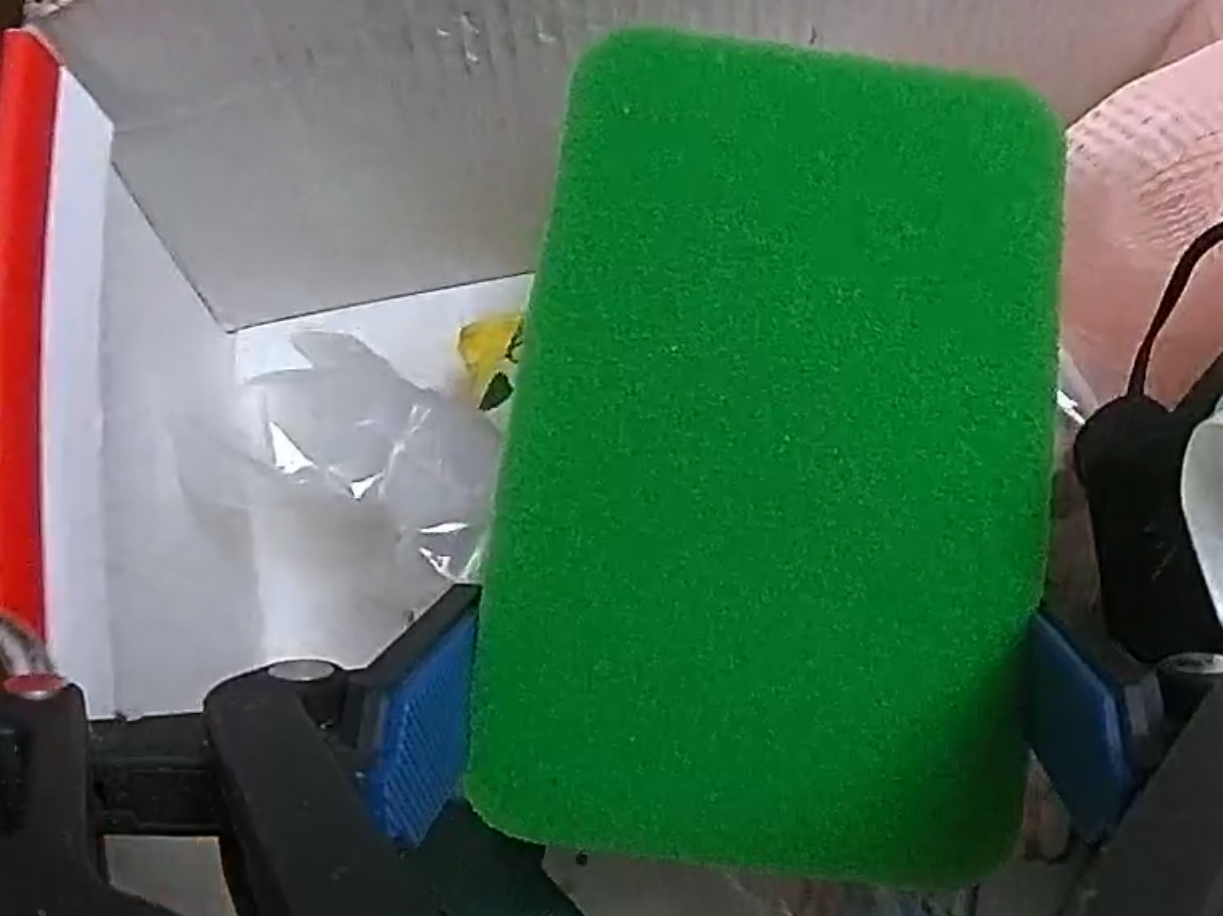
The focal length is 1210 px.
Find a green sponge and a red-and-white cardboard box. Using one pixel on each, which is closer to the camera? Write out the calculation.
Green sponge: at (767, 544), depth ≈ 12.8 cm
Red-and-white cardboard box: at (247, 136), depth ≈ 19.3 cm
Depths: 12.8 < 19.3
Answer: green sponge
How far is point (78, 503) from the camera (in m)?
0.138
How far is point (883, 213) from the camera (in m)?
0.138
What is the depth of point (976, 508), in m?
0.129
